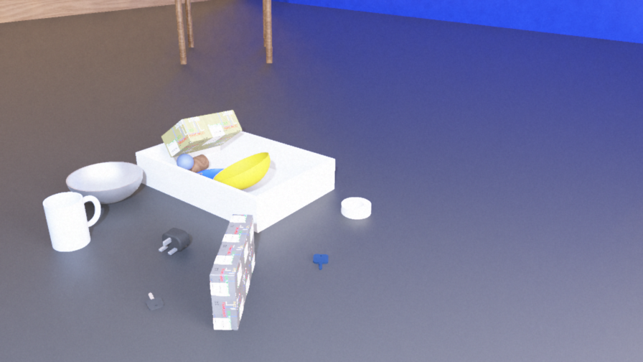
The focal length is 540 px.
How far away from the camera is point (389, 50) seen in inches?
108.51

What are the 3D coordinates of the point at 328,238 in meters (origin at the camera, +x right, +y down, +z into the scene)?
(0.013, 0.113, 1.063)

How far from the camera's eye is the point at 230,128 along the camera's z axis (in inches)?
51.06

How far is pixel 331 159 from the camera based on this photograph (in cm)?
123.4

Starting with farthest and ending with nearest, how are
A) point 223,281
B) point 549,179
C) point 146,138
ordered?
point 146,138 > point 549,179 > point 223,281

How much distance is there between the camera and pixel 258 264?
977mm

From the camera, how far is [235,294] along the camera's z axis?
790 millimetres

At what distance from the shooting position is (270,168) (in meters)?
1.365

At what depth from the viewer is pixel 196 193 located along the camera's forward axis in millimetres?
1163

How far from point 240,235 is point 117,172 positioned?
0.530 meters

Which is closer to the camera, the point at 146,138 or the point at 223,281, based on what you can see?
the point at 223,281

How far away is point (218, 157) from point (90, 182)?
32.5 cm

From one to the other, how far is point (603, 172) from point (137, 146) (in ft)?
4.046

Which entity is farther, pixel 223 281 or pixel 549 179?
pixel 549 179

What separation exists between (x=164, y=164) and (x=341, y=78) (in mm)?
1170

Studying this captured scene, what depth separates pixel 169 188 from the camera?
3.996 feet

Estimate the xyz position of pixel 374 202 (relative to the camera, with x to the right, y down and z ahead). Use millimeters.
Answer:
(119, 49, 1207)

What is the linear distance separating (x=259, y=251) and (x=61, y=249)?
0.365m

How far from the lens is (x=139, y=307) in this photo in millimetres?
863

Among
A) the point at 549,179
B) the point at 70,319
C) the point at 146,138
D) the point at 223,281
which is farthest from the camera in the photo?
the point at 146,138

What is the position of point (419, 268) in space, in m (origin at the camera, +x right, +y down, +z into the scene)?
(0.176, 0.157, 0.975)

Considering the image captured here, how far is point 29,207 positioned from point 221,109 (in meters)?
0.771
